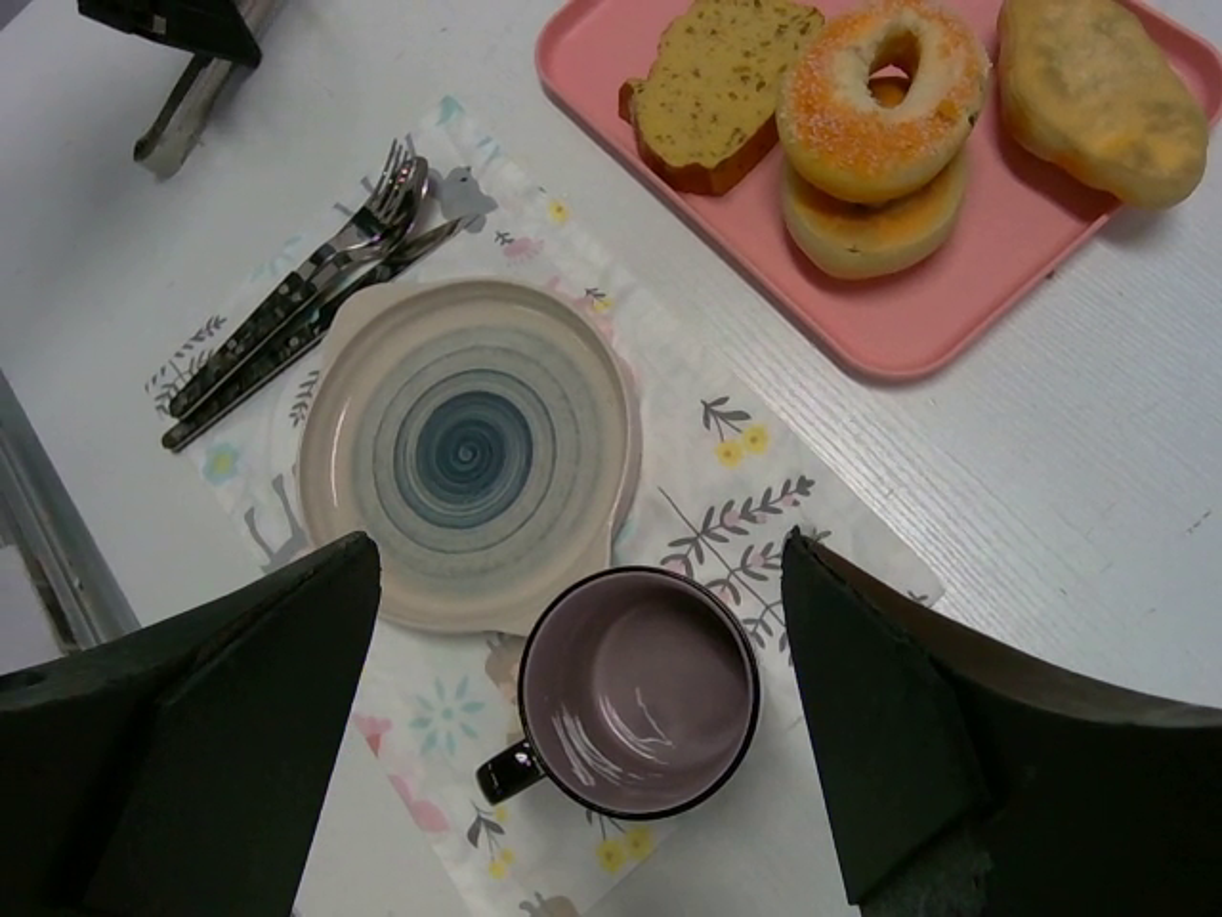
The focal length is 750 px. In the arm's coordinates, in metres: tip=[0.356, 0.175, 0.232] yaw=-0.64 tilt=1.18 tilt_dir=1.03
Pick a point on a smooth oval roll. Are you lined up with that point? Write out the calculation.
Smooth oval roll: pixel (1098, 86)
Where the gripper would land, going straight down: (703, 626)
Offset right in the image ≈ 0.181 m
Offset up in the image ≈ 0.224 m
Image right, in the arm's axes = (cos(yaw), sin(yaw)) = (cos(-0.64), sin(-0.64)) = (0.802, -0.597)
Image up, in the arm's axes = (-sin(yaw), cos(yaw)) = (0.597, 0.802)
Move = offset right × image right + offset up × image up = 0.181 × (0.802, -0.597) + 0.224 × (0.597, 0.802) = (0.279, 0.072) m
New position = tip + move = (0.356, 0.175) + (0.279, 0.072) = (0.635, 0.247) m
Length of the move = √(0.279² + 0.072²) = 0.288 m
Lined up (within 0.02 m)? 0.288 ≥ 0.02, so no
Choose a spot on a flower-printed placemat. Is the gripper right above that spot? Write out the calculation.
Flower-printed placemat: pixel (764, 518)
Where the gripper would land, going straight down: (703, 626)
Offset right in the image ≈ 0.029 m
Offset up in the image ≈ 0.050 m
Image right, in the arm's axes = (cos(yaw), sin(yaw)) = (cos(-0.64), sin(-0.64)) = (0.802, -0.597)
Image up, in the arm's axes = (-sin(yaw), cos(yaw)) = (0.597, 0.802)
Move = offset right × image right + offset up × image up = 0.029 × (0.802, -0.597) + 0.050 × (0.597, 0.802) = (0.053, 0.023) m
New position = tip + move = (0.356, 0.175) + (0.053, 0.023) = (0.409, 0.198) m
Length of the move = √(0.053² + 0.023²) = 0.058 m
Lined up (within 0.02 m)? 0.058 ≥ 0.02, so no
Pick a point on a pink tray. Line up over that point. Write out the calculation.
Pink tray: pixel (1022, 230)
Where the gripper would land, going straight down: (703, 626)
Offset right in the image ≈ 0.156 m
Offset up in the image ≈ 0.182 m
Image right, in the arm's axes = (cos(yaw), sin(yaw)) = (cos(-0.64), sin(-0.64)) = (0.802, -0.597)
Image up, in the arm's axes = (-sin(yaw), cos(yaw)) = (0.597, 0.802)
Move = offset right × image right + offset up × image up = 0.156 × (0.802, -0.597) + 0.182 × (0.597, 0.802) = (0.234, 0.053) m
New position = tip + move = (0.356, 0.175) + (0.234, 0.053) = (0.590, 0.228) m
Length of the move = √(0.234² + 0.053²) = 0.240 m
Already lined up (within 0.02 m)? 0.240 ≥ 0.02, so no
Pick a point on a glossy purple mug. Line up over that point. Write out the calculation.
Glossy purple mug: pixel (640, 709)
Where the gripper would land, going straight down: (703, 626)
Offset right in the image ≈ -0.031 m
Offset up in the image ≈ -0.037 m
Image right, in the arm's axes = (cos(yaw), sin(yaw)) = (cos(-0.64), sin(-0.64)) = (0.802, -0.597)
Image up, in the arm's axes = (-sin(yaw), cos(yaw)) = (0.597, 0.802)
Move = offset right × image right + offset up × image up = -0.031 × (0.802, -0.597) + (-0.037) × (0.597, 0.802) = (-0.047, -0.011) m
New position = tip + move = (0.356, 0.175) + (-0.047, -0.011) = (0.309, 0.164) m
Length of the move = √((-0.047)² + (-0.011)²) = 0.048 m
Already lined up (within 0.02 m)? 0.048 ≥ 0.02, so no
